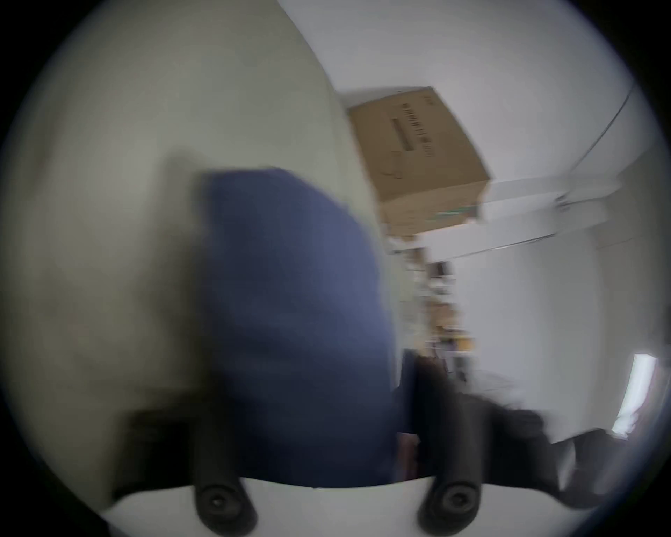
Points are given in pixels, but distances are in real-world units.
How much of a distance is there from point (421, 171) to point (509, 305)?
3134 millimetres

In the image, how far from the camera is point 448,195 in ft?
2.217

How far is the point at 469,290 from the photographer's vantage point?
2.669 metres

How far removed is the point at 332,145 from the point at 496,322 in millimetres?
3491

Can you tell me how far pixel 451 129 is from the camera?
0.618 m

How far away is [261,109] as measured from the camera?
0.119 metres

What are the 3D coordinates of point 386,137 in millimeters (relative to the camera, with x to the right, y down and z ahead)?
(222, -577, 727)

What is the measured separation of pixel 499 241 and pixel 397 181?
292.2cm

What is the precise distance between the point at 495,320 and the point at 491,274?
0.734 metres

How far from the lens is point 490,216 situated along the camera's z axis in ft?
7.234

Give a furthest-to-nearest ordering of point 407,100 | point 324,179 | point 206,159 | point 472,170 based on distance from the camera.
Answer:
point 407,100
point 472,170
point 324,179
point 206,159

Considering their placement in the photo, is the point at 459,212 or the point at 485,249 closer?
the point at 459,212

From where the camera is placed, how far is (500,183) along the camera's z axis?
1676 millimetres

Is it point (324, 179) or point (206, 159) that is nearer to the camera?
point (206, 159)

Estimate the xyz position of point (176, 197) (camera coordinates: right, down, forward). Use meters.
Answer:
(-0.062, -0.028, 0.058)

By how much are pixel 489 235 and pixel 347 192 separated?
10.717 ft

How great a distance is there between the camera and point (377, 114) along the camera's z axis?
755mm

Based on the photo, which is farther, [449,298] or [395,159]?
[449,298]

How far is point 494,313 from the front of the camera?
245.5 cm

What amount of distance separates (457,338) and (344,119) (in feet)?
9.492

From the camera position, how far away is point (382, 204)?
2.350ft

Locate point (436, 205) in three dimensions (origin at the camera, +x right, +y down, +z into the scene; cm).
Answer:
(43.5, -27.8, 76.0)

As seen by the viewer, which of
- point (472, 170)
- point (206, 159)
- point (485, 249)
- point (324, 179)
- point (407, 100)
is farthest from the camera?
point (485, 249)
